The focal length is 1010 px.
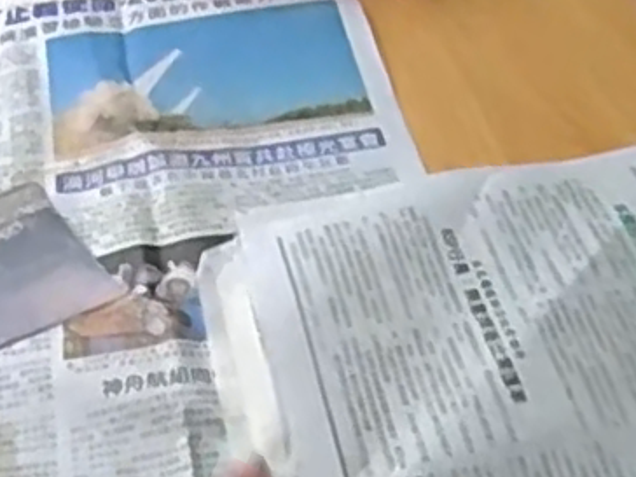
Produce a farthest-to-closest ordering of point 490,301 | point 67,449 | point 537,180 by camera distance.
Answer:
point 537,180, point 490,301, point 67,449

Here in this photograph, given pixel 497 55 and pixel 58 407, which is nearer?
pixel 58 407

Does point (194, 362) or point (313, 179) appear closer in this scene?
point (194, 362)

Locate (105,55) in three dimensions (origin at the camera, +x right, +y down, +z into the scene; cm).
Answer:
(-13.4, -11.6, 62.5)

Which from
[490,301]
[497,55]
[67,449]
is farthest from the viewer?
[497,55]

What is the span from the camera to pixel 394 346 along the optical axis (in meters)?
0.484

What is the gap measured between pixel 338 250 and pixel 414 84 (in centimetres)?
14.7

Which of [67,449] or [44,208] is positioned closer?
[67,449]

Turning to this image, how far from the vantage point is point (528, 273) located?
0.511 metres

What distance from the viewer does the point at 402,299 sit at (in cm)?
50.1

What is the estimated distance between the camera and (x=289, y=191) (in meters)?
0.558

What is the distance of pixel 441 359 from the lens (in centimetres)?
48.1

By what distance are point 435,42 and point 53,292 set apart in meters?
0.291

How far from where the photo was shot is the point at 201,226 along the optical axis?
538 millimetres

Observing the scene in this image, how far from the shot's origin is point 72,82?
23.97 inches

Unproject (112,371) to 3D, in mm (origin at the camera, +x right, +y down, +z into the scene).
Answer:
(-98, 63, 475)

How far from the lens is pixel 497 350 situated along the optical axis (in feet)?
1.584

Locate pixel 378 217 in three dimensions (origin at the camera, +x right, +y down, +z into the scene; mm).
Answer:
(32, -11, 536)

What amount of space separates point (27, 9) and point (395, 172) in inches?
10.99

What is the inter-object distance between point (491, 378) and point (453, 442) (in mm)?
38

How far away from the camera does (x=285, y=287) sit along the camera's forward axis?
1.659 ft

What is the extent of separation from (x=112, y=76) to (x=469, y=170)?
224mm

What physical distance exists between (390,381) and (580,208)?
0.483 feet
